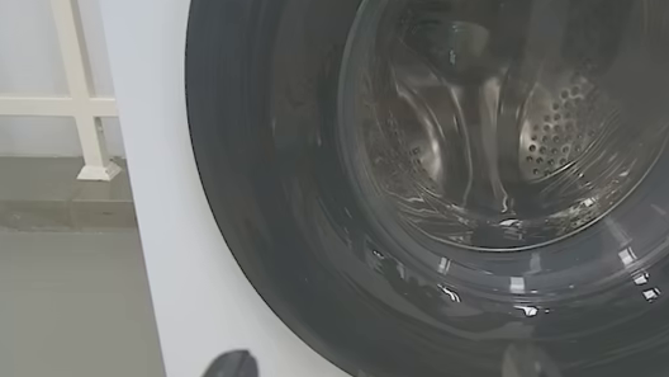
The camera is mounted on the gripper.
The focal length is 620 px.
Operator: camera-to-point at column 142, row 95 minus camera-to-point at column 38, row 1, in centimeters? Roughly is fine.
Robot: About -71 cm.
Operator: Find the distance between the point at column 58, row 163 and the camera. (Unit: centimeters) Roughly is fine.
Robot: About 135 cm.
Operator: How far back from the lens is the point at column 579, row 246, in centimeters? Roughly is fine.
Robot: About 49 cm.
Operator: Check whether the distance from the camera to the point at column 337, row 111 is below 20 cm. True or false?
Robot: False.
